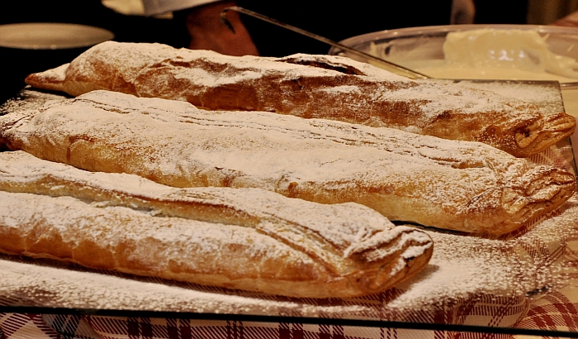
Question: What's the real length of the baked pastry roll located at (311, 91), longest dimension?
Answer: 40.0 cm

